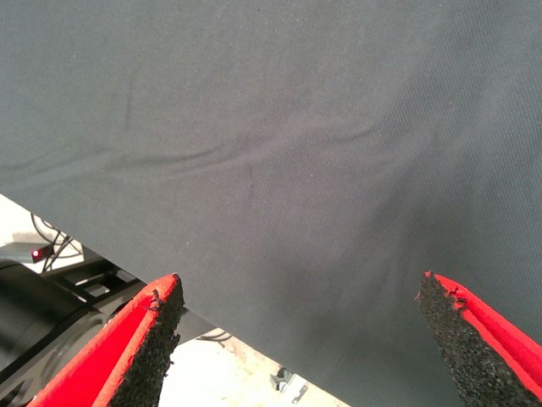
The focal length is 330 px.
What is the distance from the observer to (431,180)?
148 millimetres

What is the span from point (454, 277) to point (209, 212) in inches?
5.02

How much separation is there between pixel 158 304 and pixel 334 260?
0.107 meters

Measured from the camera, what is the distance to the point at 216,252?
0.182 m

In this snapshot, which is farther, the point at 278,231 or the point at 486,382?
the point at 278,231

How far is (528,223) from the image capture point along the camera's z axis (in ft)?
0.472

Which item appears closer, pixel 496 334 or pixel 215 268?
pixel 496 334

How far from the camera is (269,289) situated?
0.592 feet

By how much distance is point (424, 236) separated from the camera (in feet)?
0.508

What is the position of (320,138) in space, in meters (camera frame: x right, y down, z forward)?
(0.022, -0.033, 0.154)

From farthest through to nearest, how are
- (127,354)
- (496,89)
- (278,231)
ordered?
(278,231)
(496,89)
(127,354)

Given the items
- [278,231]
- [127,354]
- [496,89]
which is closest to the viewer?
[127,354]

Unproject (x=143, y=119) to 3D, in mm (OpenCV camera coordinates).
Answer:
(-69, -47, 171)

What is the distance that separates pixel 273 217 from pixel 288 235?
0.012 m

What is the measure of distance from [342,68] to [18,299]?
1.677 ft

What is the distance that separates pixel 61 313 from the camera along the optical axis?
441 millimetres

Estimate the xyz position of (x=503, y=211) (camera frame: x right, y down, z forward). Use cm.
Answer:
(10.3, 0.1, 14.5)

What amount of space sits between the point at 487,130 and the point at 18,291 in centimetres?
56.0

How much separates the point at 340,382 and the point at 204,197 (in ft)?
0.428

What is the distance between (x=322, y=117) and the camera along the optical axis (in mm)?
152

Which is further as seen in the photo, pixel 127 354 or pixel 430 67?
pixel 430 67

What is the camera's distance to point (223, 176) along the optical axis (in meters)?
0.170

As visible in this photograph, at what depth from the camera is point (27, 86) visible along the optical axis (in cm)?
18.1
